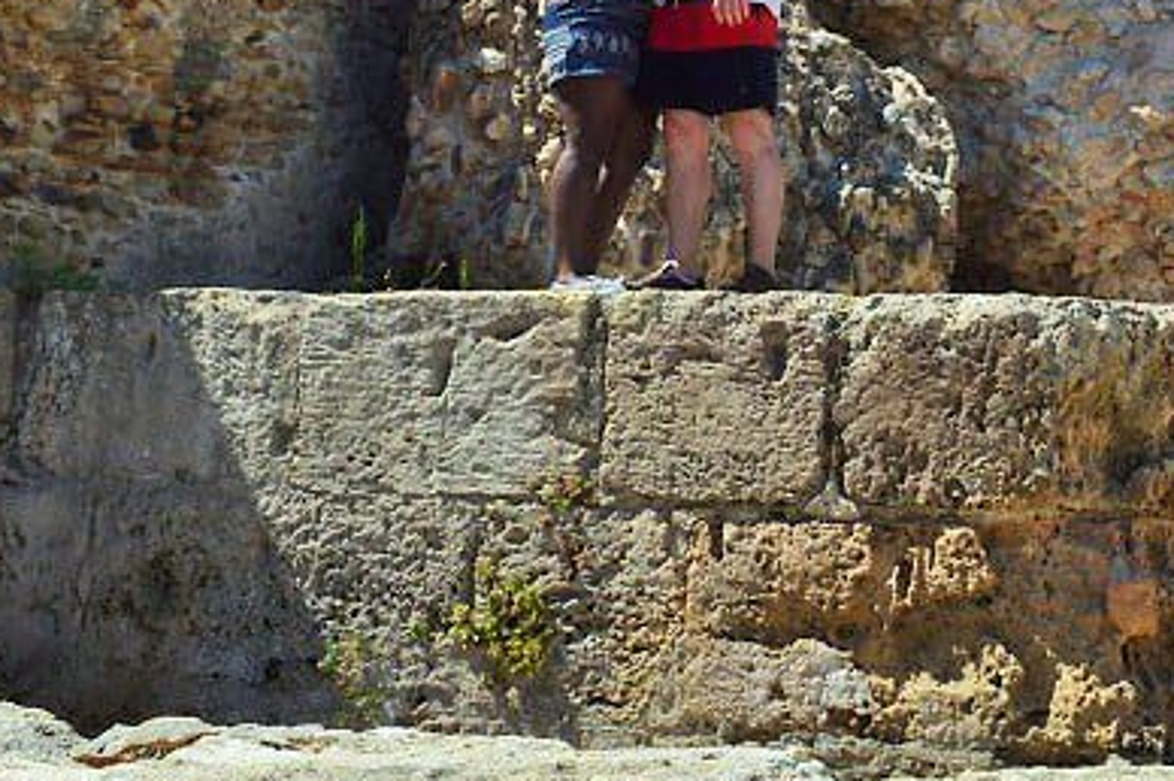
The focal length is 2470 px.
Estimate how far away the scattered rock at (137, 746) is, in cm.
473.0
